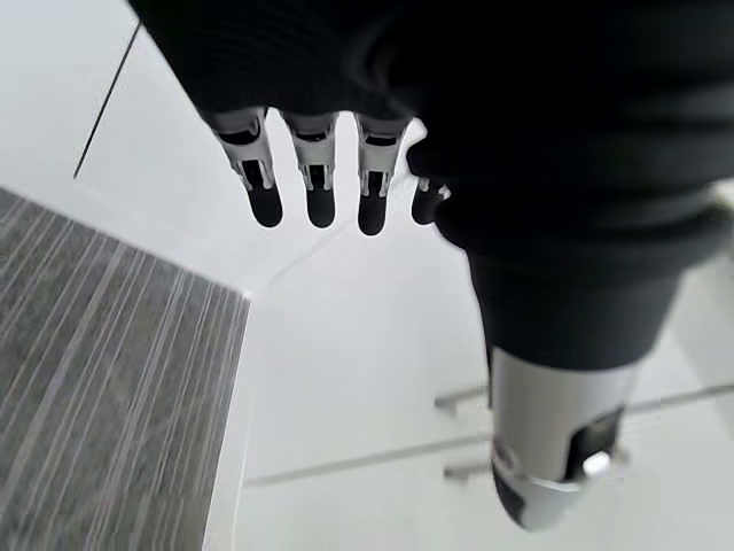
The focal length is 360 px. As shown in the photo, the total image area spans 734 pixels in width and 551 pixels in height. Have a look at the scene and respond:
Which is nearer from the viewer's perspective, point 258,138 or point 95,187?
point 258,138

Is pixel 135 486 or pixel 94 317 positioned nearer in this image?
pixel 135 486

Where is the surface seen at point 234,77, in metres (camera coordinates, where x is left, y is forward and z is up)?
(0.024, 0.063, 0.039)

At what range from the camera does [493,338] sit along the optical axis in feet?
0.214

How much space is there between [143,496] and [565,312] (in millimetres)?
696

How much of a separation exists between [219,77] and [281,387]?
584 mm

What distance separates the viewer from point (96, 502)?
0.511m

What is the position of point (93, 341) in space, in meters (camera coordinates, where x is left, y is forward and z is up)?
(0.461, 0.596, -0.071)

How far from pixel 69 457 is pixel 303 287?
1.394 feet

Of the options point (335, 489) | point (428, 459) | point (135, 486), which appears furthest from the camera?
point (135, 486)

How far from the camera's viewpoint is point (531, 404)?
2.53 inches

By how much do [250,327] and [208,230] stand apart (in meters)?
0.226

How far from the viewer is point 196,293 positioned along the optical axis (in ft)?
2.516

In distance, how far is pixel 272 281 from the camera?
0.818 meters

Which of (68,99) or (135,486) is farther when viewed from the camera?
(135,486)

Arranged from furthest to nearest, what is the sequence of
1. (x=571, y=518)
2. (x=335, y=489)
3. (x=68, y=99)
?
(x=68, y=99) → (x=335, y=489) → (x=571, y=518)

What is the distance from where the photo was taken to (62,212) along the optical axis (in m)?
0.649

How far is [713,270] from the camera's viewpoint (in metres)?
0.221

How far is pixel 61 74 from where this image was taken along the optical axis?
46.9 centimetres

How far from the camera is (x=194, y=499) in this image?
23.59 inches

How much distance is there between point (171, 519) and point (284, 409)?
0.244 meters

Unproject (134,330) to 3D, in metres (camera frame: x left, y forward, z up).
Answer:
(0.428, 0.649, -0.057)

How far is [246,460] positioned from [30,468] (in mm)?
276
